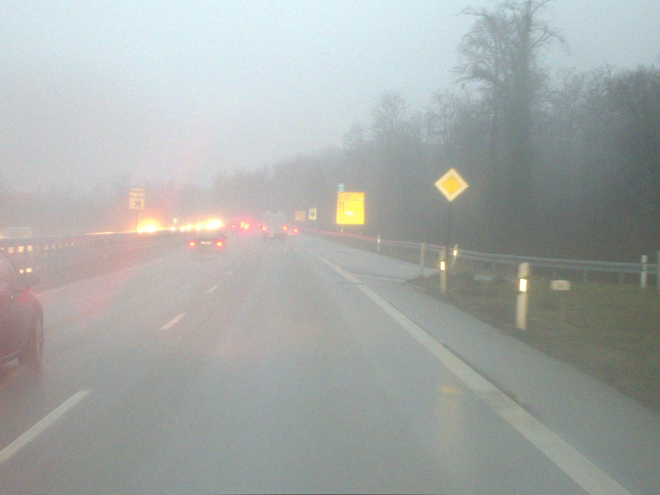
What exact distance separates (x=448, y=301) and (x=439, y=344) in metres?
1.01

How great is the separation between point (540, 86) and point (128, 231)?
37565mm

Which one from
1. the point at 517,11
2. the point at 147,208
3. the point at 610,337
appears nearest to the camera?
the point at 610,337

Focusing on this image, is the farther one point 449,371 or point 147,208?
point 147,208

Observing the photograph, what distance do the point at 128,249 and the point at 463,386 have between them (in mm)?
36622

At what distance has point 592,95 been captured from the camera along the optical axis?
3260 cm

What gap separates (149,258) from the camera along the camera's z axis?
6744 cm

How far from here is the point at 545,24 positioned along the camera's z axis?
3255 cm

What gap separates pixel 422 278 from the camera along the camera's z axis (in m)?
33.2

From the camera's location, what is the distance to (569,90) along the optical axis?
32.5 meters

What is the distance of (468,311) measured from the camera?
3310 cm

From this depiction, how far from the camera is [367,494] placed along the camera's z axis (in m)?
8.16

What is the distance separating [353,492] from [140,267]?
59800 millimetres

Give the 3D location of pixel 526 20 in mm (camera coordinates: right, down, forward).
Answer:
(4517, -5200, 32607)

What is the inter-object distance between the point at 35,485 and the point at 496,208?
25580 mm

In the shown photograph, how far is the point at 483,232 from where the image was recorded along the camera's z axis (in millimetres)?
33074

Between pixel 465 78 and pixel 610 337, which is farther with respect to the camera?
pixel 465 78

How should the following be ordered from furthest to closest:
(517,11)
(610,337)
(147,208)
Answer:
(147,208), (517,11), (610,337)

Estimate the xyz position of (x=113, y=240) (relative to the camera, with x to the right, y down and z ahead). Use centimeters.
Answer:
(-1026, -32, 6701)

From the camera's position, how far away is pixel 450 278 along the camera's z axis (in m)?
33.2

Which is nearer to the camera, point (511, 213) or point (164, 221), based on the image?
point (511, 213)

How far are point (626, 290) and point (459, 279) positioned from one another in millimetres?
3826

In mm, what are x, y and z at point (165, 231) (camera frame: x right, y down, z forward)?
(-7856, -774, 67444)
